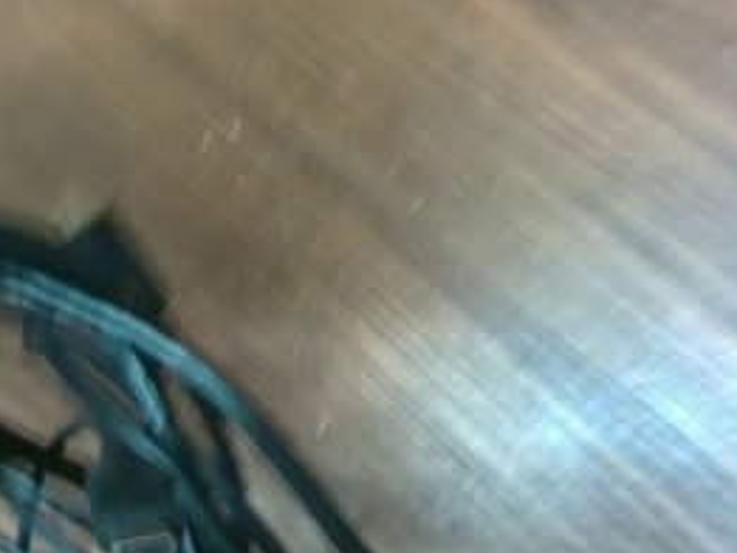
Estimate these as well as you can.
Input: How much farther off is the surface at 247,150 than the surface at 523,441 in metres?
Output: 0.039 meters
Input: depth of the surface at 317,396
Give it in metres.
Output: 0.266 meters
Input: How far from the camera would you say the surface at 396,418 is in metres?
Output: 0.260 meters
Input: Work out how far the surface at 264,218 is from the surface at 35,83. Give it in metres.
Output: 0.108 meters
